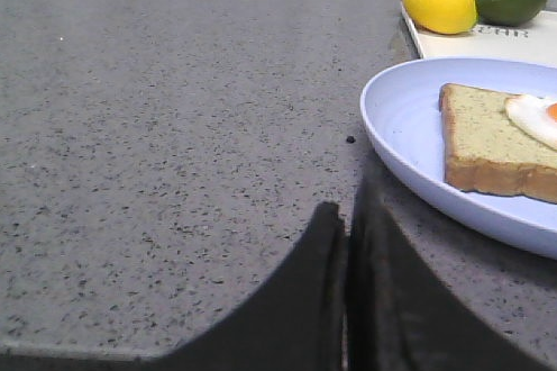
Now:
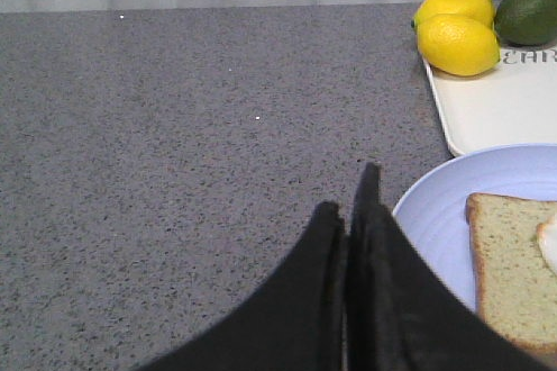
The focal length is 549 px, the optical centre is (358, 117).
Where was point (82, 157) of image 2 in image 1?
[69, 36]
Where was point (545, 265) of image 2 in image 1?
[511, 124]
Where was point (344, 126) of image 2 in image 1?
[327, 49]
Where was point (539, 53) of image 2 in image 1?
[511, 31]
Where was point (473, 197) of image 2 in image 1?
[447, 85]
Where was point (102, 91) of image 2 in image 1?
[93, 1]
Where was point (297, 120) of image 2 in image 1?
[282, 40]
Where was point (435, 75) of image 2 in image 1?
[416, 29]
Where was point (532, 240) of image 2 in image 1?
[500, 111]
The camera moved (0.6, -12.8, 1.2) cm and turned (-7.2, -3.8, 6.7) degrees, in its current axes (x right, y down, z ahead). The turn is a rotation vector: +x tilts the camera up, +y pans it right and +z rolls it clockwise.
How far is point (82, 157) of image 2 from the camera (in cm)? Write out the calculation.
Match in image 1: (69, 36)
Lens distortion: small
Corrected for the turn = (69, 36) rotated by (7.2, 3.8, -6.7) degrees = (97, 0)
Parallax in y = 0 - 157 = -157 px
Pixels from centre = 0 - 117 = -117 px
Depth = (focal length · move down - pixels from centre · move ahead) / parallax = (549 · (-12.8) - (-117) · 1.2) / (-157) = (-7027.2 - (-140.4)) / (-157) = -6886.8 / (-157) = 43.9 cm
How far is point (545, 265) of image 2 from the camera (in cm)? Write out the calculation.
Match in image 1: (511, 124)
Lens distortion: small
Corrected for the turn = (511, 124) rotated by (7.2, 3.8, -6.7) degrees = (548, 34)
Parallax in y = 34 - 265 = -231 px
Pixels from centre = 34 - 117 = -83 px
Depth = (focal length · move down - pixels from centre · move ahead) / parallax = (549 · (-12.8) - (-83) · 1.2) / (-231) = (-7027.2 - (-99.6)) / (-231) = -6927.6 / (-231) = 30.0 cm
